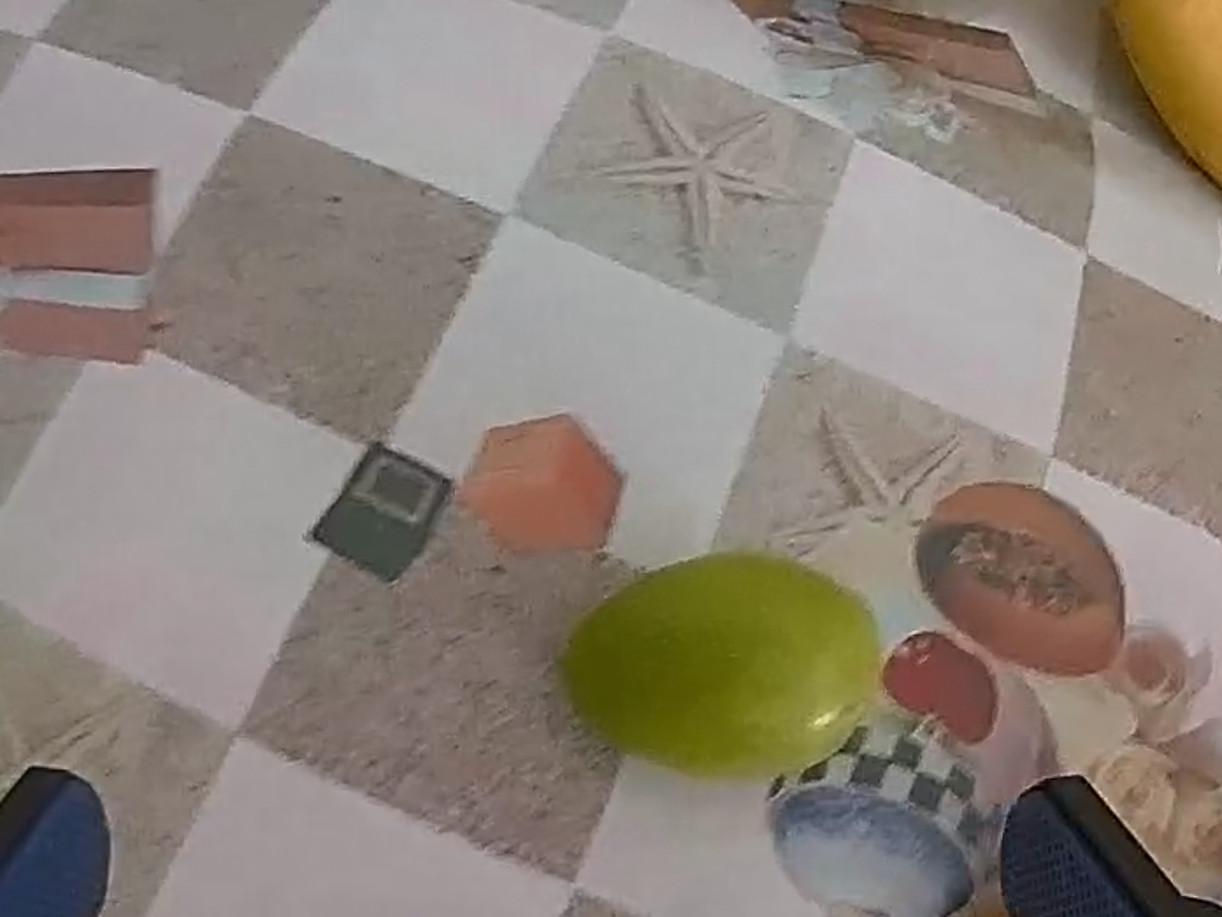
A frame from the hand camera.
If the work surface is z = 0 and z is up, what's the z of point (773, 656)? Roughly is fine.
Point (773, 656) is 33 millimetres above the work surface.
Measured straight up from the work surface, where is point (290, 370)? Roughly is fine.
Point (290, 370) is 0 millimetres above the work surface.
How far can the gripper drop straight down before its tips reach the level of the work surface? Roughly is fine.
To bring its tips level with the work surface, the hand must descend 64 millimetres.
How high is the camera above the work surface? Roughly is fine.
The lens's height over the work surface is 197 millimetres.
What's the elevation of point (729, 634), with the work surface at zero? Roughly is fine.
Point (729, 634) is 33 millimetres above the work surface.
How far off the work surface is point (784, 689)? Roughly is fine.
Point (784, 689) is 32 millimetres above the work surface.
